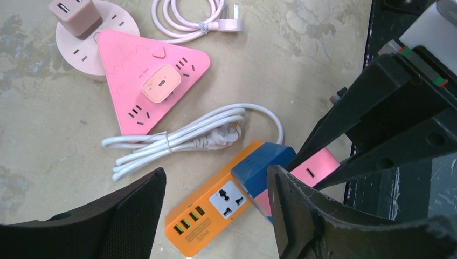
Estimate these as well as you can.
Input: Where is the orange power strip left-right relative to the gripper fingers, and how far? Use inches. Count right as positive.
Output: -0.3
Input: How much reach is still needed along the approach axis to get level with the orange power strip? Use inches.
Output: 1.4
